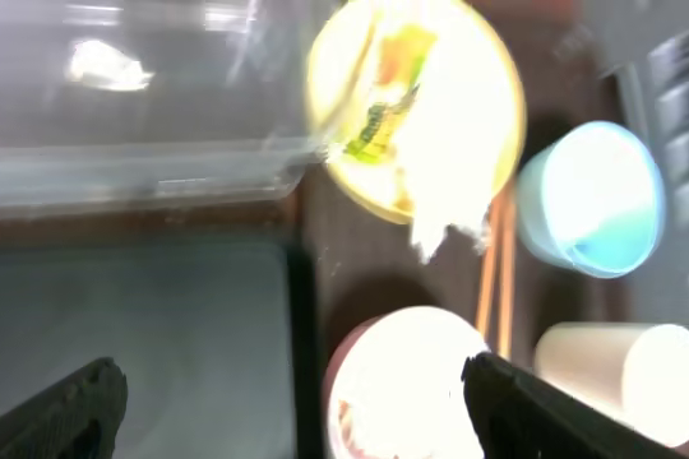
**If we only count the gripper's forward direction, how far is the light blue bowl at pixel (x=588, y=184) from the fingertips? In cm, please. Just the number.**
27.8

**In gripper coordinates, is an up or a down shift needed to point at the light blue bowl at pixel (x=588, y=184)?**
down

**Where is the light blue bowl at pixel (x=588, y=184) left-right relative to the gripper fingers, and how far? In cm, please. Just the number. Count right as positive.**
+26.7

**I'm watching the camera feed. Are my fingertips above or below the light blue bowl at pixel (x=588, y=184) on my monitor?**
below

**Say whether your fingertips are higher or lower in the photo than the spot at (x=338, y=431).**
higher

